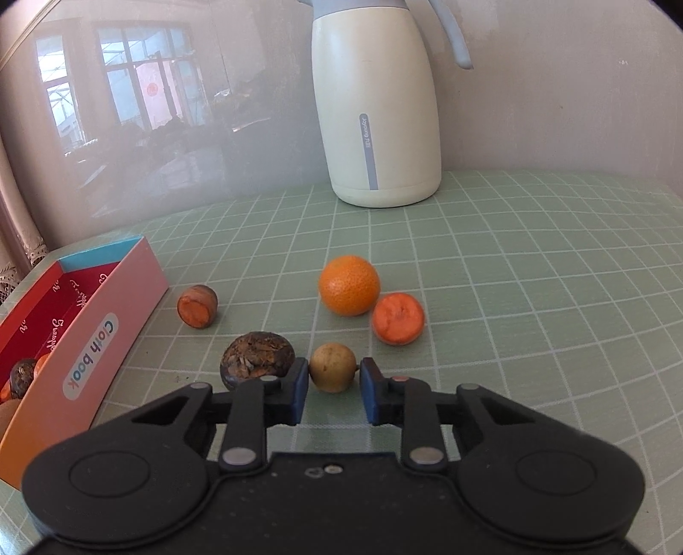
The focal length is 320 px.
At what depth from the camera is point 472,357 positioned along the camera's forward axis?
6.49 inches

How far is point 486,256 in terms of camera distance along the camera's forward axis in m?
0.23

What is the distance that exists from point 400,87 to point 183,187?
1.236 ft

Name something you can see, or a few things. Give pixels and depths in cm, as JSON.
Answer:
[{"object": "red-orange fruit", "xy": [398, 318], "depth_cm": 17.5}, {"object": "small yellow-brown fruit", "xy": [331, 362], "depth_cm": 13.1}, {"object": "cream thermos jug", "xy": [377, 107], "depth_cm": 25.6}, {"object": "dark brown fruit", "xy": [255, 359], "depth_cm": 15.9}]

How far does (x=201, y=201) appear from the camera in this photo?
0.47 m

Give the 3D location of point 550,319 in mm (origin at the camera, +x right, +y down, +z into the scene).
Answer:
(138, 18, 171)

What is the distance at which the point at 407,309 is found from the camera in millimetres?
176

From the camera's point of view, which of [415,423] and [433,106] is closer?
[415,423]

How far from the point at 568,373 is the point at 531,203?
8.54 inches

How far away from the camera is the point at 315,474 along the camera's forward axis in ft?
0.17

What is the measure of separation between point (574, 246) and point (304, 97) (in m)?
0.36

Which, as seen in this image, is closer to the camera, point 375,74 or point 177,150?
point 375,74

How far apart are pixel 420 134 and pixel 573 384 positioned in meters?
0.26

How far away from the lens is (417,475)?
0.05 m

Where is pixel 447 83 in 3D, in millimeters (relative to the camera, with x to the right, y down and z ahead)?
(144, -268, 328)

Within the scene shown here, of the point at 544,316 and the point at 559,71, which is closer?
the point at 544,316

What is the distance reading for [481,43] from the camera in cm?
28.5

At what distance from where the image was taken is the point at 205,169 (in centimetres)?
44.1
